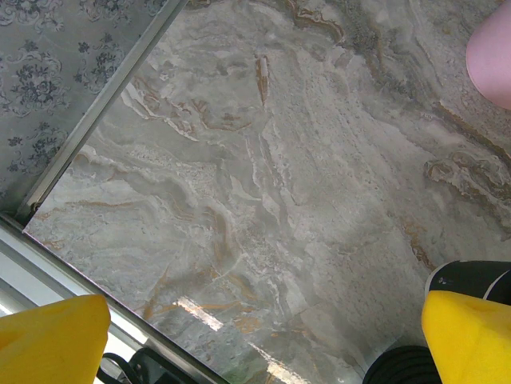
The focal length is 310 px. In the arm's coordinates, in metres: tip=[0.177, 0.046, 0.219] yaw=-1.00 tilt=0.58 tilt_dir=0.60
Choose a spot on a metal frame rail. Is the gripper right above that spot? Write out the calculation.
Metal frame rail: pixel (96, 104)
Where the gripper would land: (267, 259)
Error right in the image: about -0.191 m
Error up in the image: about 0.167 m
Image right, in the arm's axes = (cos(yaw), sin(yaw)) = (cos(-1.00), sin(-1.00)) = (0.540, -0.841)
Image up, in the arm's axes = (-sin(yaw), cos(yaw)) = (0.841, 0.540)
Move = error right * image right + error up * image up = -0.191 * (0.540, -0.841) + 0.167 * (0.841, 0.540) = (0.037, 0.251) m
Target = tip + move = (0.177, 0.046) + (0.037, 0.251) = (0.214, 0.297) m
Length of the move = sqrt(0.037^2 + 0.251^2) = 0.254 m
Lined up (within 0.02 m)? 0.254 >= 0.02, so no
